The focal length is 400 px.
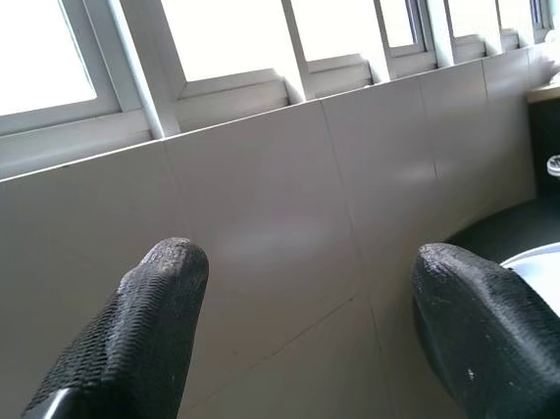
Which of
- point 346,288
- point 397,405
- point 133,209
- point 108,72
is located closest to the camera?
point 133,209

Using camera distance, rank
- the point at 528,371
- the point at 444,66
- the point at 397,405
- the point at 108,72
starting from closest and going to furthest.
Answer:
the point at 528,371 < the point at 108,72 < the point at 397,405 < the point at 444,66

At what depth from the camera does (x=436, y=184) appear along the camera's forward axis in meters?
0.572

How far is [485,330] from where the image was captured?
0.225 feet

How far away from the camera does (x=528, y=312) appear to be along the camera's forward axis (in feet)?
0.210

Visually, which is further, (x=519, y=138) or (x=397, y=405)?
(x=519, y=138)

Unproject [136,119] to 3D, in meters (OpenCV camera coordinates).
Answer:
(-0.139, -0.087, 0.389)

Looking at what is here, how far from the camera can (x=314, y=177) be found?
0.426 meters

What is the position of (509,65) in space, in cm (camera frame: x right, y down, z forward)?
(42.2, -26.6, 72.5)

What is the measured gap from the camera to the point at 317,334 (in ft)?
1.425

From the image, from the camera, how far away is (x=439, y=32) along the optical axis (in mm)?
707

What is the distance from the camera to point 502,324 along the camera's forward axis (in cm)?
6.4

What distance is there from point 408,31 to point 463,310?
73.0 cm

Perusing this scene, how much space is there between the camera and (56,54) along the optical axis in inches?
14.22

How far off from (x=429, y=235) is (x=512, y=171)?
317mm

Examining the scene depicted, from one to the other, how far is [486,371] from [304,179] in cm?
35.4

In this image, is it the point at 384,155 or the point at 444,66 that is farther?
the point at 444,66

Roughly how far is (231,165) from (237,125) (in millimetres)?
38

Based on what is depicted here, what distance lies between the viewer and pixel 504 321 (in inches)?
2.54

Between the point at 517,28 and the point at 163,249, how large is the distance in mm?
1086

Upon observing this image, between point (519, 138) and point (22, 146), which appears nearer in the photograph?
point (22, 146)

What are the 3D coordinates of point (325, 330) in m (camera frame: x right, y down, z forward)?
(0.050, 0.135, 0.442)
